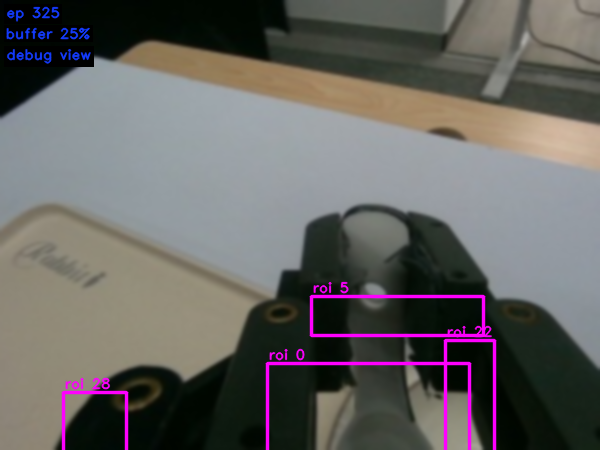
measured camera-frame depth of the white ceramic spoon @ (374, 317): 9.6 cm
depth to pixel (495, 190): 35.6 cm
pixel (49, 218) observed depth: 42.9 cm
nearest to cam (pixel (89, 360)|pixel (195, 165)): pixel (89, 360)
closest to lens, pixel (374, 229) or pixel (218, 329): pixel (374, 229)
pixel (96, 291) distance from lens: 36.1 cm
